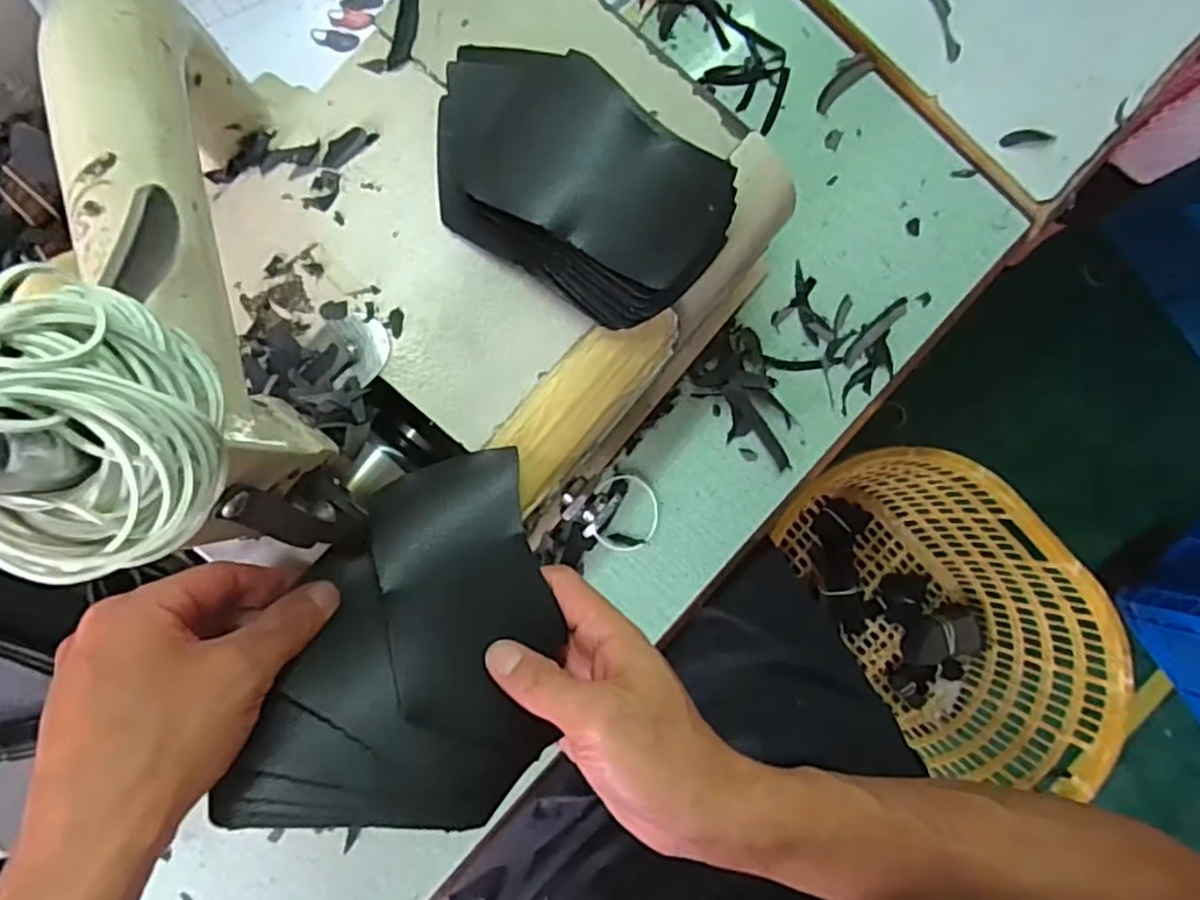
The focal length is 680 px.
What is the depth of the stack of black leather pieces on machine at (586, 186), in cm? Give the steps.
Opposite edges: (445, 72), (724, 247)
Real size ~ 15.9 cm
Apparent size = sqrt((724 - 445)**2 + (247 - 72)**2) = 329 px
Depth = focal length * real size / apparent size = 680 * 15.9 / 329 = 32.9 cm
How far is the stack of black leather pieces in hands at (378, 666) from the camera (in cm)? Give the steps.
Opposite edges: (449, 458), (449, 831)
Real size ~ 16.8 cm
Apparent size = 831 - 458 = 373 px
Depth = focal length * real size / apparent size = 680 * 16.8 / 373 = 30.6 cm
